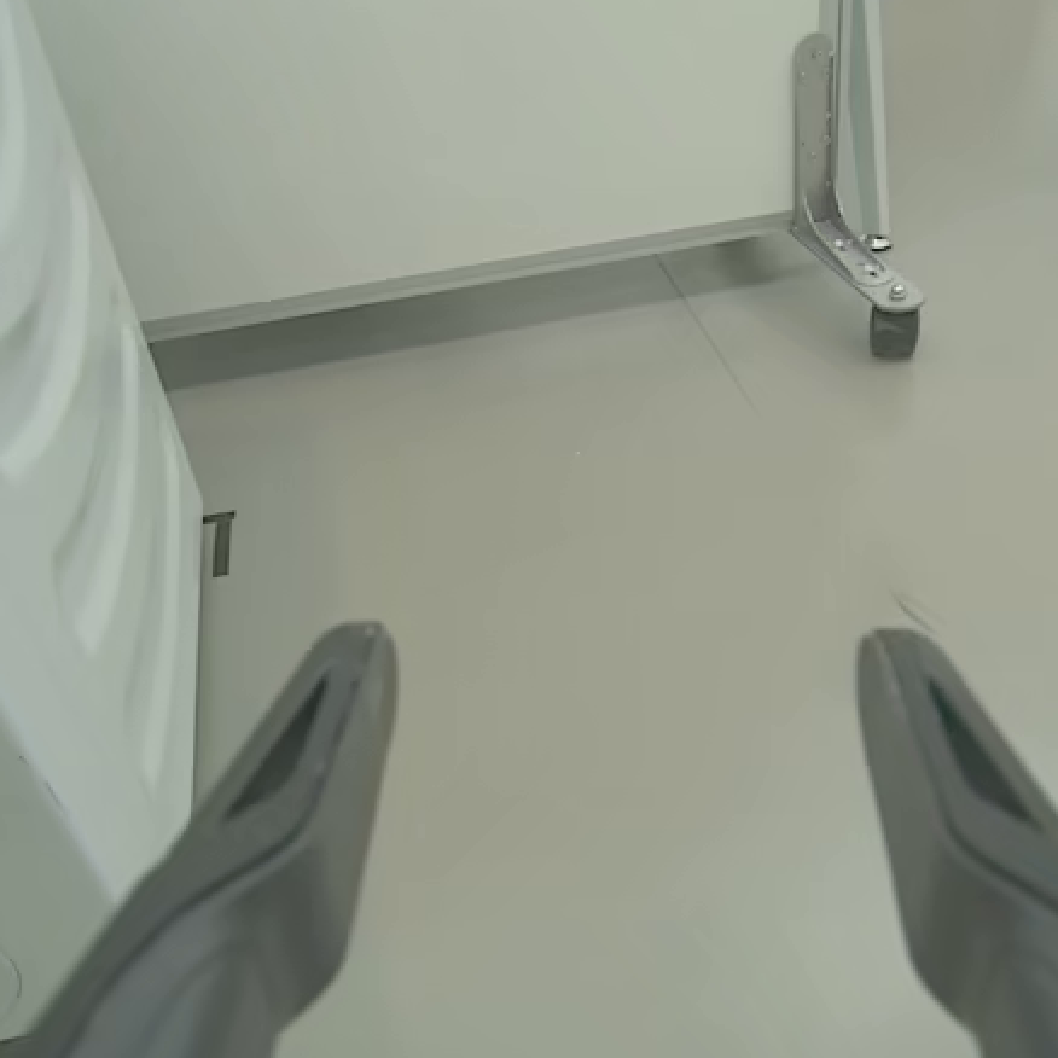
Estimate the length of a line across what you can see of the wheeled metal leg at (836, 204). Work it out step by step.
Actual size ≈ 25.5 cm
Edges: (792, 78), (890, 356)
Apparent size = sqrt((890 - 792)^2 + (356 - 78)^2) = 295 px
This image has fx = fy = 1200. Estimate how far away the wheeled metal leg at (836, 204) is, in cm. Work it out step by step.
Distance from the camera = focal length * actual size / apparent size = 1200 * 25.5 / 295 = 103.7 cm
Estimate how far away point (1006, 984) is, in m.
0.07
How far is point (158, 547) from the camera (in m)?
0.70
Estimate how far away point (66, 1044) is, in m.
0.07
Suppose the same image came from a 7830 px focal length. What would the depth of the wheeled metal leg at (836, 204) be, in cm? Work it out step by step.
Distance from the camera = focal length * actual size / apparent size = 7830 * 25.5 / 295 = 676.8 cm
